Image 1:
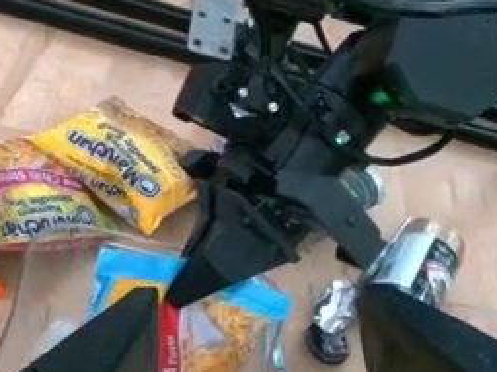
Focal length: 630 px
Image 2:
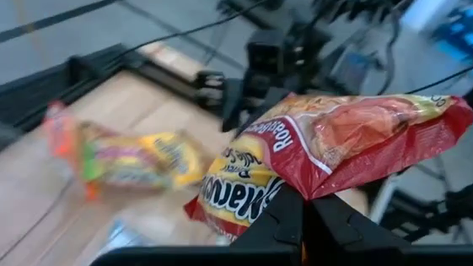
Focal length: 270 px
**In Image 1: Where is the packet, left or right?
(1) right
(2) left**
2

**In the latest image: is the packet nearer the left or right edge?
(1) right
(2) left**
1

